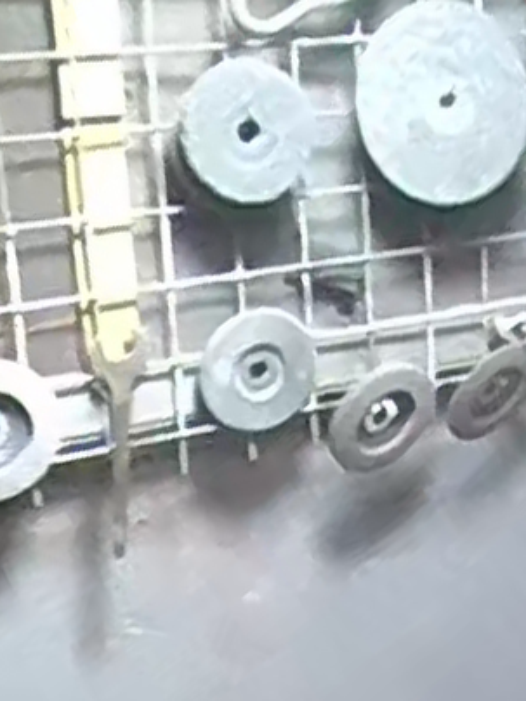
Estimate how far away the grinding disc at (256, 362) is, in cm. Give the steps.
Edges: (257, 307), (256, 432)
True size ≈ 9.2 cm
Size in the image = √((257 - 256)² + (432 - 307)²) = 125 px
Focal length ≈ 1240 px
Distance from the camera = focal length · true size / size in the image = 1240 · 9.2 / 125 = 91.3 cm
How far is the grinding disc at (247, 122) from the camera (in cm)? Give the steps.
Edges: (246, 56), (246, 206)
True size ≈ 10.4 cm
Size in the image = 206 - 56 = 150 px
Distance from the camera = focal length · true size / size in the image = 1240 · 10.4 / 150 = 86.0 cm
